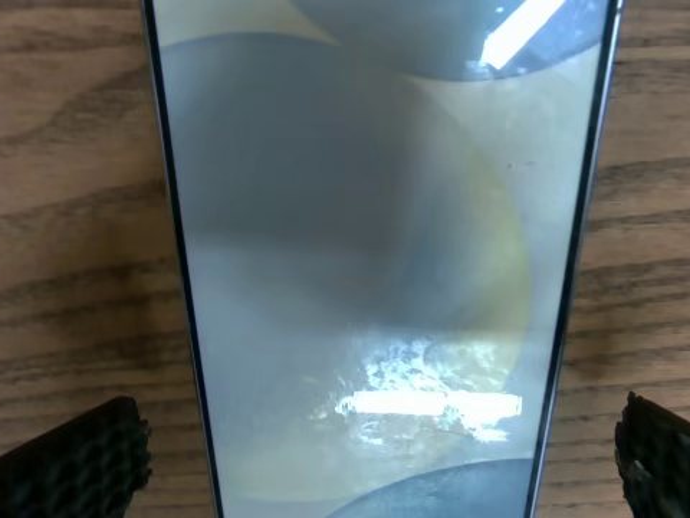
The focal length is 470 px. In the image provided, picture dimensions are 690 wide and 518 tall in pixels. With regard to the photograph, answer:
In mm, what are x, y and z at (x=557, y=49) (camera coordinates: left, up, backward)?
(-36, 36, -78)

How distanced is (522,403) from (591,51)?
7.1 centimetres

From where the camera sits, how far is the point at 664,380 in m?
0.100

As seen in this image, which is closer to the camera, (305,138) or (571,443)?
(305,138)

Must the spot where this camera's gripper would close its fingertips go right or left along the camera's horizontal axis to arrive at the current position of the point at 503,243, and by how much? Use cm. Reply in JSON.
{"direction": "right", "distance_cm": 2.7}

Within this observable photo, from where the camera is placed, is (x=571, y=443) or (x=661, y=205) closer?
(x=661, y=205)

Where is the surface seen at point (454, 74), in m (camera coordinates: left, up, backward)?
(-0.019, 0.032, -0.080)

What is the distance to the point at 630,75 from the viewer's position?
0.260ft

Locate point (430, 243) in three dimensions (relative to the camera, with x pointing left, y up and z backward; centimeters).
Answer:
(-1.7, 0.3, -9.0)

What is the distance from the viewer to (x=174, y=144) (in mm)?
88

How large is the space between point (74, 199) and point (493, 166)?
82 mm

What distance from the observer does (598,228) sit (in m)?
0.089

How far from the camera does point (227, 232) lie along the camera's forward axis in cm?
9.2

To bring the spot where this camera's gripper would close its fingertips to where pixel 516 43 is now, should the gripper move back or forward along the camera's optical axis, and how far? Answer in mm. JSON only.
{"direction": "back", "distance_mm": 18}

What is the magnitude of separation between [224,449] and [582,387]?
0.273 ft

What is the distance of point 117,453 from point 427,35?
3.64 inches

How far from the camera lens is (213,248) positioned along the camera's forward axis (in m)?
0.093

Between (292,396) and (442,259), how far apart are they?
0.044 m

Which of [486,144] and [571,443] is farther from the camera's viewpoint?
[571,443]

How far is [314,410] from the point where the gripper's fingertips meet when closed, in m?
0.014

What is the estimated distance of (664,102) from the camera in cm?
8.1

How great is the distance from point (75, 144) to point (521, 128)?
8.4cm

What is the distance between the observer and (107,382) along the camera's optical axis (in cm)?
11.1

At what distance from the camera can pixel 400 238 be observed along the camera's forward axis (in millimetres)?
90

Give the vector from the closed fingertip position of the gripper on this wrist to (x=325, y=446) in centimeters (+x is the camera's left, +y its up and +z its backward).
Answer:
(0.8, -0.9, -1.1)
